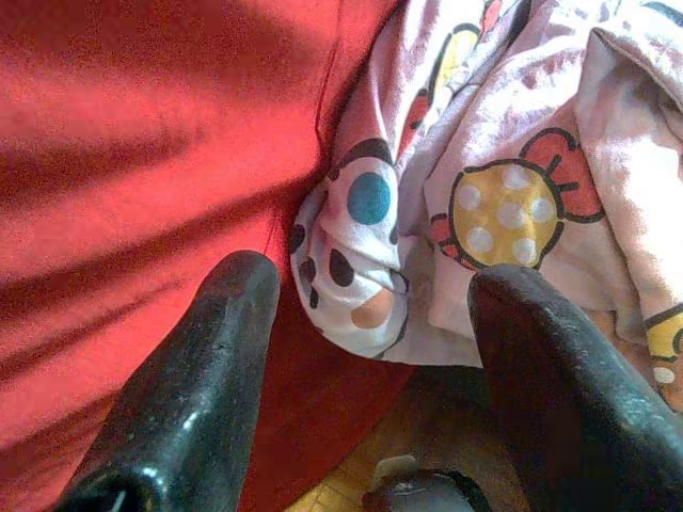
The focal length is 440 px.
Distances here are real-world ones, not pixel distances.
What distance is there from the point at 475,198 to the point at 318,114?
10.1 centimetres

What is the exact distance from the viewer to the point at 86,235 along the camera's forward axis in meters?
0.129

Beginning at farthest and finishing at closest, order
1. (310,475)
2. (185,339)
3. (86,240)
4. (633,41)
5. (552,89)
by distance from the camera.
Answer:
(310,475), (552,89), (633,41), (86,240), (185,339)

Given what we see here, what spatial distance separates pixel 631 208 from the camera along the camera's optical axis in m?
0.214

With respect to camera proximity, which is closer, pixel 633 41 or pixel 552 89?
pixel 633 41

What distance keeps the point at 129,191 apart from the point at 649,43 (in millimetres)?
246

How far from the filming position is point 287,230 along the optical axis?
0.870 feet

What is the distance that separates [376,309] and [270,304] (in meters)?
0.169

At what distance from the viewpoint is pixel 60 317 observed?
0.140 m

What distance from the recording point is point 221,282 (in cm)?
8.2

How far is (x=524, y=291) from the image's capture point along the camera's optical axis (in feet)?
0.264

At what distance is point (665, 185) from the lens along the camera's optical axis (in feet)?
0.701

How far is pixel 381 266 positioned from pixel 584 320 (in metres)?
0.180

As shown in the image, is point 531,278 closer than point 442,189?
Yes

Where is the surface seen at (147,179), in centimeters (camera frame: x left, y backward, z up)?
(6.3, -13.9, 2.5)

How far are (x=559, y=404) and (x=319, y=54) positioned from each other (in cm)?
17.2

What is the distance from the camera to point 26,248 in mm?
118

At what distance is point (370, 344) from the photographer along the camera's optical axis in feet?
0.895

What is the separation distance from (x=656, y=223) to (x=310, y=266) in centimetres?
18.5

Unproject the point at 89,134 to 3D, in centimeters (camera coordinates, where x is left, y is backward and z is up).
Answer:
(6.5, -11.1, 3.2)

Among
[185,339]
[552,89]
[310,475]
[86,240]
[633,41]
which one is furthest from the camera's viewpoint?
[310,475]

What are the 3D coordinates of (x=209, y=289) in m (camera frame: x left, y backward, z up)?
(0.024, -0.080, -0.006)

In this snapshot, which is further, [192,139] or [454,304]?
[454,304]
